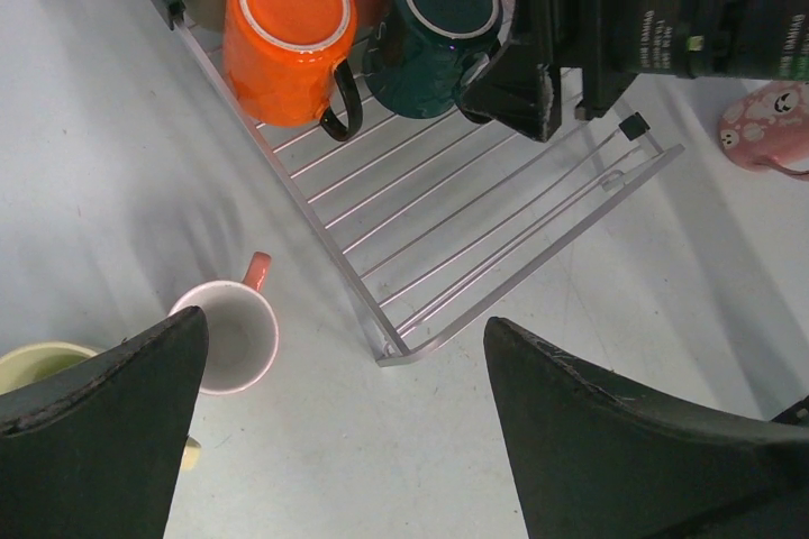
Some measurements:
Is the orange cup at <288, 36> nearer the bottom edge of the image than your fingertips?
No
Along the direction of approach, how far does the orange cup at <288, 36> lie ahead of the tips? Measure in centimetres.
21.7 centimetres
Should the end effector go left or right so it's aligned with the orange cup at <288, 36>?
Left
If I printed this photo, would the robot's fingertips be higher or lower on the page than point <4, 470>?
Higher
